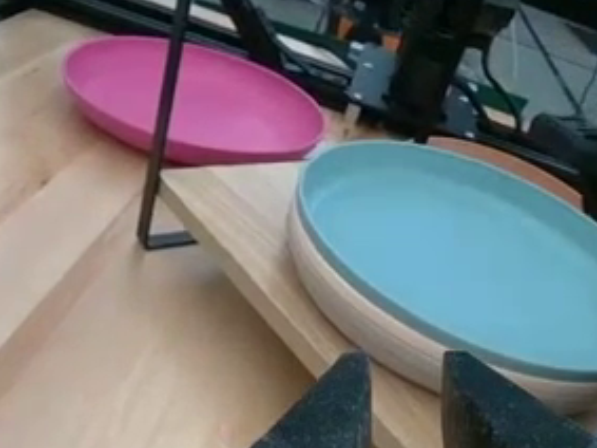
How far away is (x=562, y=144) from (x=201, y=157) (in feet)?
0.77

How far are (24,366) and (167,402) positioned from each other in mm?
61

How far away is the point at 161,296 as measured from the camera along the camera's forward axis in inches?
13.81

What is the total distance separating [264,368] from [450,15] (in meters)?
0.39

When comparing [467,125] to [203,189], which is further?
[467,125]

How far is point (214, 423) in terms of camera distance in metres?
0.29

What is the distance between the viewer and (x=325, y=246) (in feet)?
0.91

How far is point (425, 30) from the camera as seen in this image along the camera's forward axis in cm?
60.1

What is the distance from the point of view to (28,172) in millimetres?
415

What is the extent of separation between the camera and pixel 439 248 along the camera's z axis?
0.34 meters

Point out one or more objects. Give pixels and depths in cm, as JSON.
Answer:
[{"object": "cream plate", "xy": [374, 328], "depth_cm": 26.3}]

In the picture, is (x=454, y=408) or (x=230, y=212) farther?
(x=230, y=212)

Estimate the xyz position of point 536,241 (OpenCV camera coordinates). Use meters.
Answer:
(0.131, 0.010, 0.364)

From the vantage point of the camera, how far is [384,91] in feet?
2.14

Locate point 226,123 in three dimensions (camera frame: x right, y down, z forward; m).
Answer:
(-0.053, -0.075, 0.528)

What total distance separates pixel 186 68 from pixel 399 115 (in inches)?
7.57

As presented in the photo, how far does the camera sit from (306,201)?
32.2 centimetres
